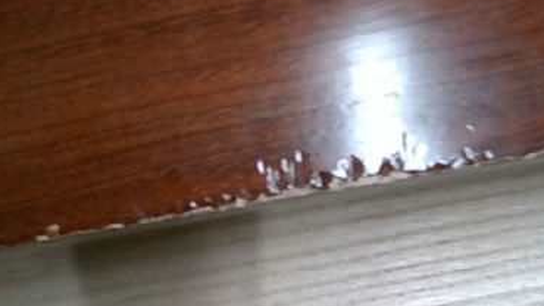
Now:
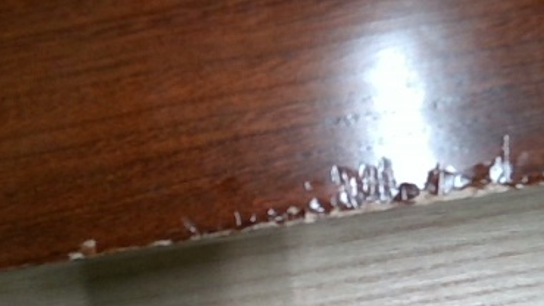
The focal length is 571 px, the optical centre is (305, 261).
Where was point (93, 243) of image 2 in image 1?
[56, 227]
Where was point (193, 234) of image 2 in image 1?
[141, 218]
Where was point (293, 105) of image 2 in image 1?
[224, 108]
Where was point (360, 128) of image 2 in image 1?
[281, 127]
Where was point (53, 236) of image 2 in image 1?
[23, 221]
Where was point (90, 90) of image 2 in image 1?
[53, 99]
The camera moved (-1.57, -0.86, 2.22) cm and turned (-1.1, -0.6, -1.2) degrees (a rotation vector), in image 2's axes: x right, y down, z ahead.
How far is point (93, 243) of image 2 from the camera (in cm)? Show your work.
Match in image 1: (56, 227)
Lens distortion: small
Without the rotation = (56, 227) rotated by (1.1, 0.6, 1.2) degrees = (64, 211)
Disparity in y = 211 − 243 = -32 px
Pixels from centre = 211 − 261 = -50 px
Depth = (focal length × move down − pixels from centre × move ahead) ÷ disparity = (571 × (-0.86) − (-50) × 2.22) ÷ (-32) = (-491.06 − (-111)) ÷ (-32) = -380.06 ÷ (-32) = 11.9 cm
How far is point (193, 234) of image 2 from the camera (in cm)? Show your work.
Match in image 1: (141, 218)
Lens distortion: small
Without the rotation = (141, 218) rotated by (1.1, 0.6, 1.2) degrees = (148, 204)
Disparity in x = 148 − 193 = -45 px
Pixels from centre = 148 − 305 = -157 px
Depth = (focal length × move right − pixels from centre × move ahead) ÷ disparity = (571 × (-1.57) − (-157) × 2.22) ÷ (-45) = (-896.47 − (-348.54)) ÷ (-45) = -547.93 ÷ (-45) = 12.2 cm
